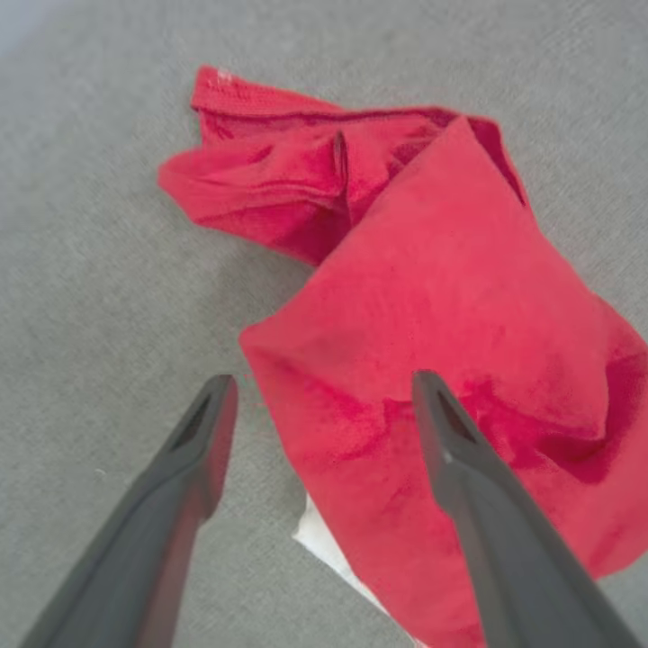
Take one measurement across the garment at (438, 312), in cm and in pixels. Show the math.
Real size ≈ 11.4 cm
Edge pixels: (262, 395), (561, 255)
Size in pixels = √((561 - 262)² + (395 - 255)²) = 330 px
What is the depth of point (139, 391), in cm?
20.3
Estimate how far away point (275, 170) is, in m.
0.169
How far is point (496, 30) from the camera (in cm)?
22.0
